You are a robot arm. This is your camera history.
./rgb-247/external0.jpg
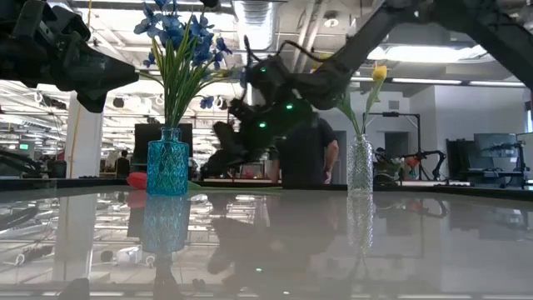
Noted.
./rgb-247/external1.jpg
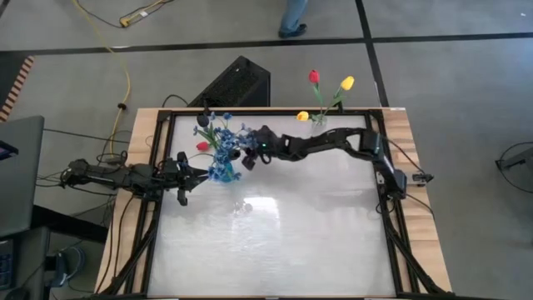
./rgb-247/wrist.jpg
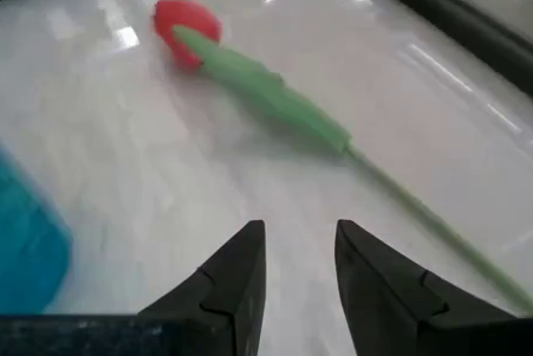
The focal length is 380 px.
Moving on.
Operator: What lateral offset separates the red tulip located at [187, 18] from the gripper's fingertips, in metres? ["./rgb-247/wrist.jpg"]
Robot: left by 0.059
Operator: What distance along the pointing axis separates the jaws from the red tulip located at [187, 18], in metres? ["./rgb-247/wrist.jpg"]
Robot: 0.155
